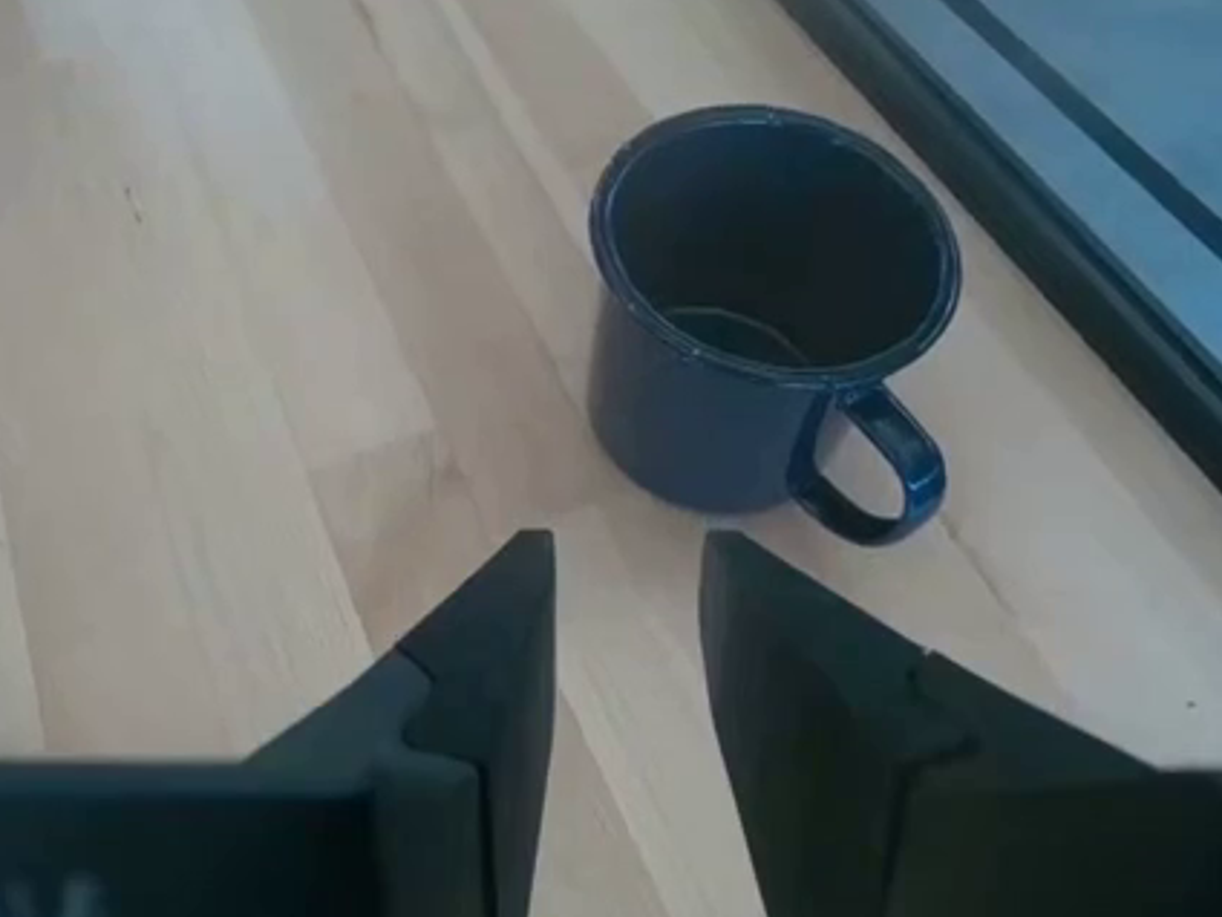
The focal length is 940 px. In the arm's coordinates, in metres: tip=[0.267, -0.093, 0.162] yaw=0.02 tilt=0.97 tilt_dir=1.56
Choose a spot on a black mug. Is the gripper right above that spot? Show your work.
Black mug: at (770, 298)
Spot straight below the gripper: (549, 879)
Gap right in the picture ≈ 0.078 m
Gap up in the picture ≈ 0.182 m
Picture right, in the arm's axes = (cos(yaw), sin(yaw)) = (cos(0.02), sin(0.02)) = (1.000, 0.020)
Picture up, in the arm's axes = (-sin(yaw), cos(yaw)) = (-0.020, 1.000)
Move = gap right · picture right + gap up · picture up = 0.078 · (1.000, 0.020) + 0.182 · (-0.020, 1.000) = (0.074, 0.184) m
Target = tip + move = (0.267, -0.093) + (0.074, 0.184) = (0.341, 0.091) m
Distance to move = √(0.074² + 0.184²) = 0.198 m
Lined up (within 0.02 m)? 0.198 ≥ 0.02, so no
